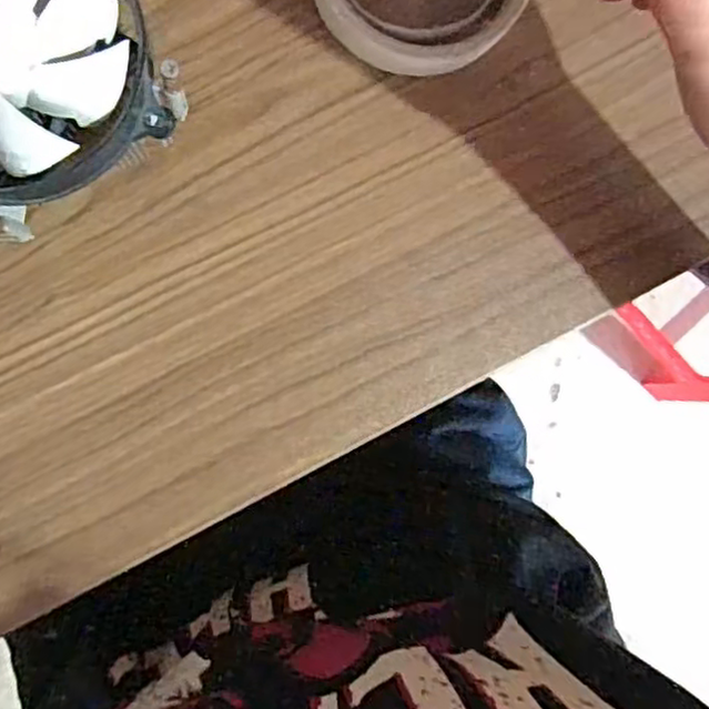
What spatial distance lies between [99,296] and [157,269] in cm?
2.5

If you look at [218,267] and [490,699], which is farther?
[218,267]

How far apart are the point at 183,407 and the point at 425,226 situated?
0.398 feet

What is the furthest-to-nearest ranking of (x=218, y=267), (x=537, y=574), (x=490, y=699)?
(x=537, y=574) → (x=218, y=267) → (x=490, y=699)

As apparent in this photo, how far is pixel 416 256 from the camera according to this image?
0.296 m

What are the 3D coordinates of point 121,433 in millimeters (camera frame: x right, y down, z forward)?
(-91, 30, 282)

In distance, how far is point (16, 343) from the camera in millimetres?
274

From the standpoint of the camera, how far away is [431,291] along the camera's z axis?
0.975 ft

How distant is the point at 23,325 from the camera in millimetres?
274

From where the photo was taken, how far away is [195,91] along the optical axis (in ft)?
0.909

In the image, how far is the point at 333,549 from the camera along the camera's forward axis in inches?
16.79

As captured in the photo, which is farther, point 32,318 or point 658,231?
point 658,231

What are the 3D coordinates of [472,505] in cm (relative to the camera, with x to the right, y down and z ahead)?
(7.0, 9.0, 46.5)

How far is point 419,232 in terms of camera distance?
295 mm

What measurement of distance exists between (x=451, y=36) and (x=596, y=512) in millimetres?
916

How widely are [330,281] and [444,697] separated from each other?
0.496 feet

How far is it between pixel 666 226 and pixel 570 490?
845 mm

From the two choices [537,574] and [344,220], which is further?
[537,574]

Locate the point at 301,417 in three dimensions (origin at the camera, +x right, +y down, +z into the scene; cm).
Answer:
(-2.2, 2.4, 29.4)

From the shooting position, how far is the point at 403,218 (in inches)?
11.58

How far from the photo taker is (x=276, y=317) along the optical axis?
29.1 cm

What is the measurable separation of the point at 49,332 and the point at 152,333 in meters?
0.040

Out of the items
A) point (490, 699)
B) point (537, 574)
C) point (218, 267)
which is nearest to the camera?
point (490, 699)
